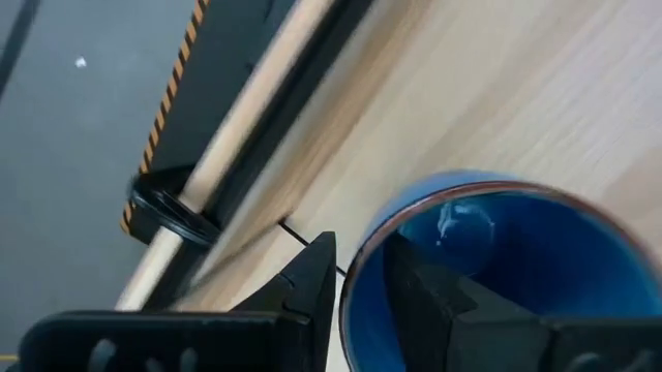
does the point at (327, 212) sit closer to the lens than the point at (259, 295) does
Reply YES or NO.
NO.
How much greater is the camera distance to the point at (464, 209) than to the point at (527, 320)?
0.114m.
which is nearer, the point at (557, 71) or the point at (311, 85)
The point at (557, 71).
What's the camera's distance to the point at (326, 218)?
0.203m.
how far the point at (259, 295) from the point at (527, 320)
0.046m.
